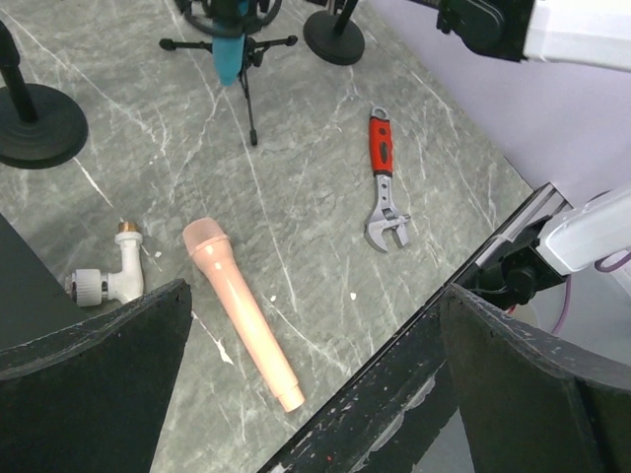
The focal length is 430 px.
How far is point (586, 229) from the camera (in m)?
0.45
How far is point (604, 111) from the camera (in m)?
0.66
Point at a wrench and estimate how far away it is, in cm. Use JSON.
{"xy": [385, 219], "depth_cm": 60.9}
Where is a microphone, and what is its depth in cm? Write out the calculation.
Location: (204, 238)
Opposite edges: (194, 222), (302, 403)
Size in pixels = √((302 − 194)² + (403 − 222)²) = 211 px
Physical size ≈ 23.2 cm
Depth = focal length × physical size / size in pixels = 430 × 23.2 / 211 = 47.3 cm
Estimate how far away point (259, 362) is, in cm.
46.0
